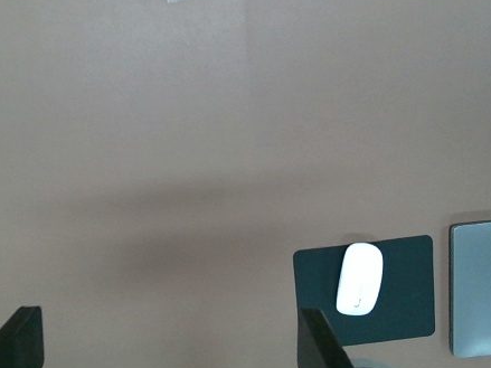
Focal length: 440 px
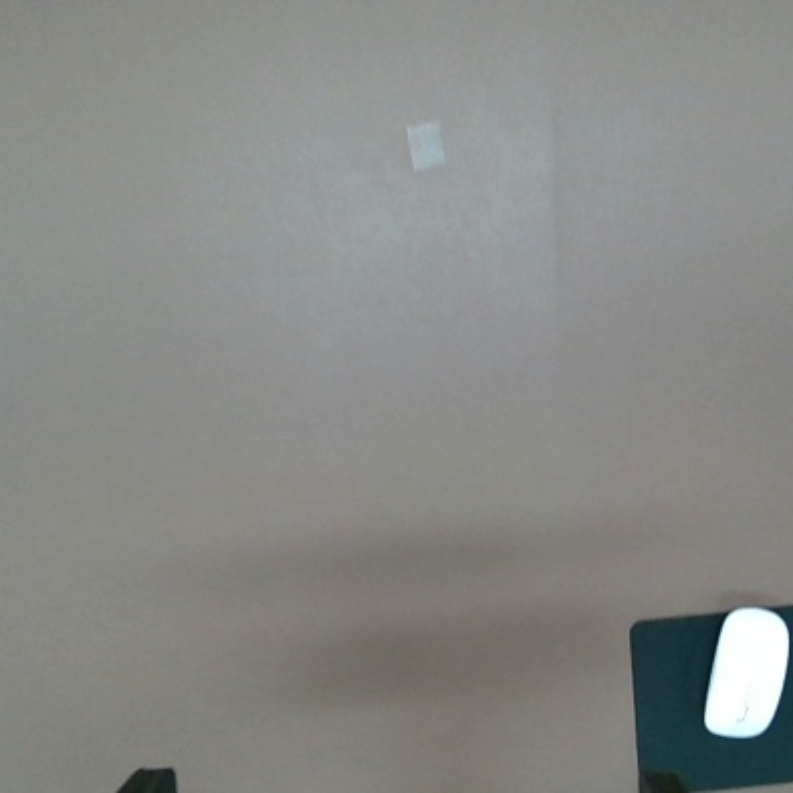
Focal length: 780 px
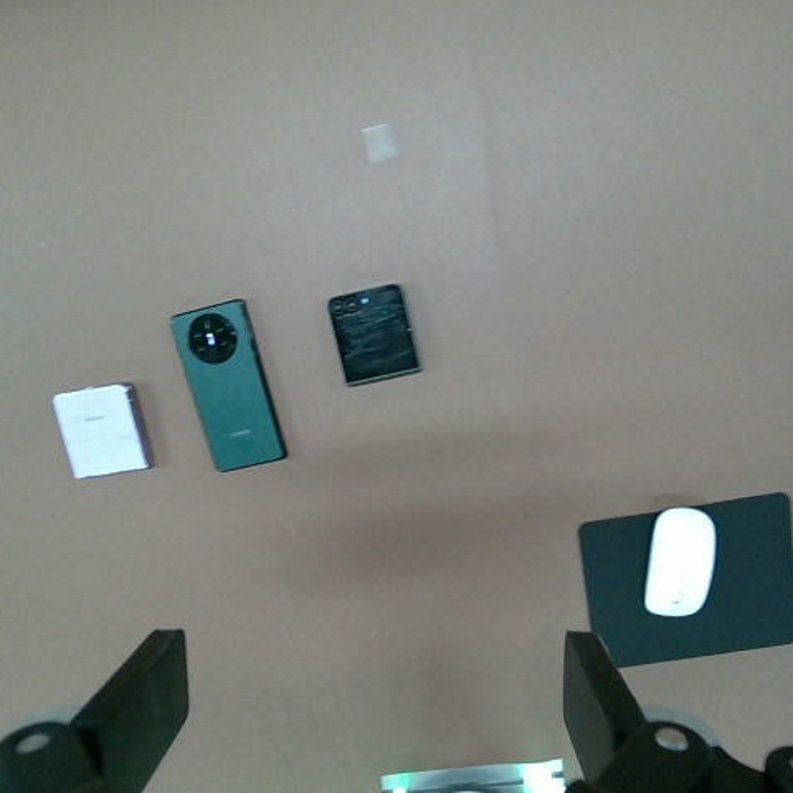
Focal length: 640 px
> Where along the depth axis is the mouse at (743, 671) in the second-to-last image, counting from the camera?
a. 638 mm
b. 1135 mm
a
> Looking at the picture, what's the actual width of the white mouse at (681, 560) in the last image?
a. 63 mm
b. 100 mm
a
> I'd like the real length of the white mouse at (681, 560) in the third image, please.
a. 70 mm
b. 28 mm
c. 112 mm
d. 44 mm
c
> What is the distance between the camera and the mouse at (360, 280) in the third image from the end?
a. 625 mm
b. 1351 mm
a
